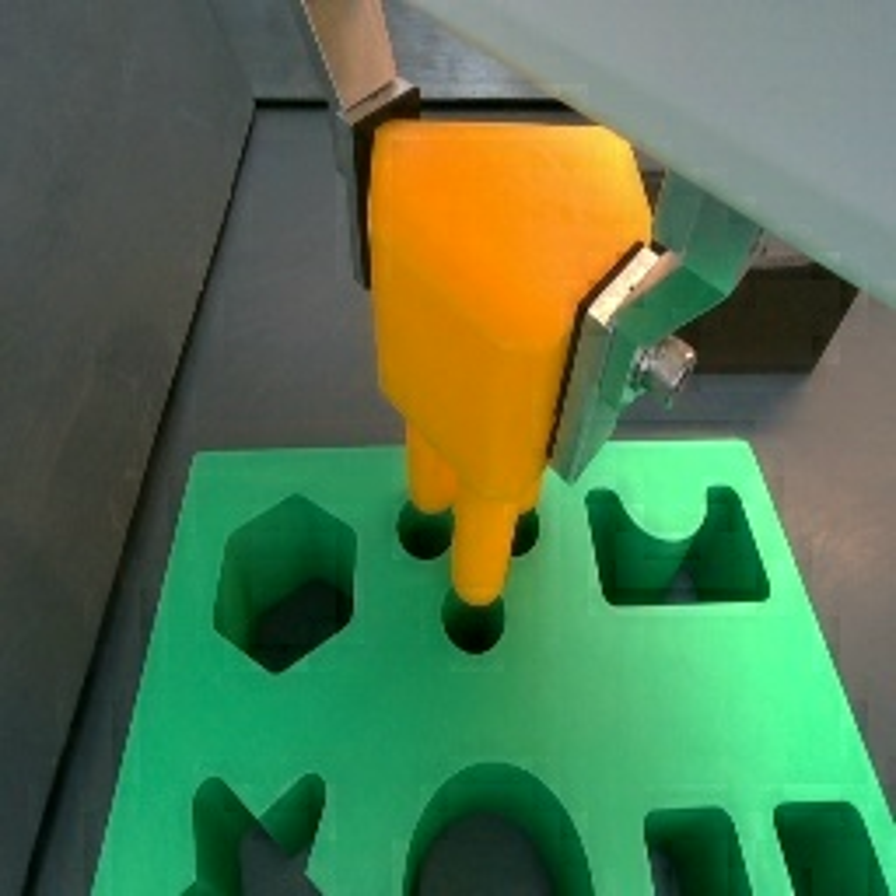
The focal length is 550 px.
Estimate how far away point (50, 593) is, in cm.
21.7
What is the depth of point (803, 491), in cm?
27.8
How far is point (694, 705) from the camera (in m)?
0.176
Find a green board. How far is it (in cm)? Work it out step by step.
Position in the image: (656, 673)
Endpoints: (148, 668), (831, 668)
Span in the image = 831 - 148 = 683 px
True span ≈ 22.8 cm
Depth = focal length × true span / span in the image = 550 × 22.8 / 683 = 18.4 cm
